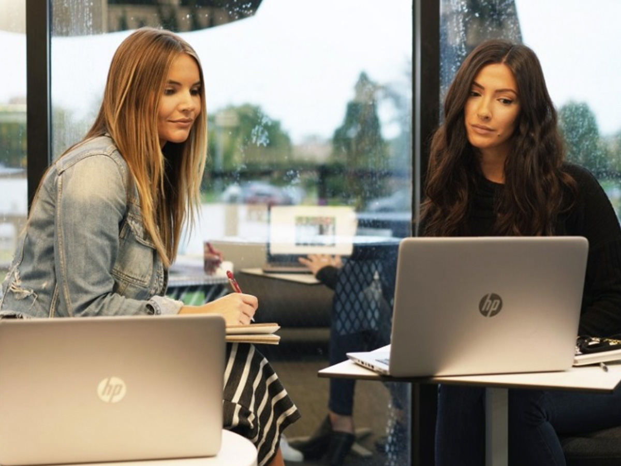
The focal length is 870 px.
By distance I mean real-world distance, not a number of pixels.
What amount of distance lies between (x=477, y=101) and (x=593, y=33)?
704 millimetres

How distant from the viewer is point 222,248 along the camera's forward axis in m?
2.83

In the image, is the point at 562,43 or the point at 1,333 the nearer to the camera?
the point at 1,333

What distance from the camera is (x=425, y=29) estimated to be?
9.11 feet

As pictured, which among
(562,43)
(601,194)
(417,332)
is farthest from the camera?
(562,43)

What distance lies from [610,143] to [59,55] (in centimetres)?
179

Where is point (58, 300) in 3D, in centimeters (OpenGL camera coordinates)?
(-54, -14, -186)

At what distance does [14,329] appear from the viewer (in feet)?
4.15

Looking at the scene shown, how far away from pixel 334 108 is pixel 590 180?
87 centimetres

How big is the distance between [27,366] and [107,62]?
1.67 metres

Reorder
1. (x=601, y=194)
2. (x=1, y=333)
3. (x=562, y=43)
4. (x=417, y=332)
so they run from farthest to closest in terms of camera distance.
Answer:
(x=562, y=43)
(x=601, y=194)
(x=417, y=332)
(x=1, y=333)

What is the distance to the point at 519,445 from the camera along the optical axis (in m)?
2.05

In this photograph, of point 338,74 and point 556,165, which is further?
point 338,74

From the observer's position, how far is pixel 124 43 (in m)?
2.02

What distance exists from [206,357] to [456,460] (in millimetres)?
1086

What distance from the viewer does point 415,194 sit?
112 inches

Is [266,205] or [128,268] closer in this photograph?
[128,268]

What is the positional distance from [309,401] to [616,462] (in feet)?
3.52

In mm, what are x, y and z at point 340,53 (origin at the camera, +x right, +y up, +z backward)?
(98, 584, -2826)

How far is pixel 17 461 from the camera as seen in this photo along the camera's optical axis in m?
1.31

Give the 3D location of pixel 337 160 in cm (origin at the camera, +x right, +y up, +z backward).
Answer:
(9, 24, -285)

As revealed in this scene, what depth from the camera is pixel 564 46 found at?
2.81 meters

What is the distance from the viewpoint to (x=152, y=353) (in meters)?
1.30
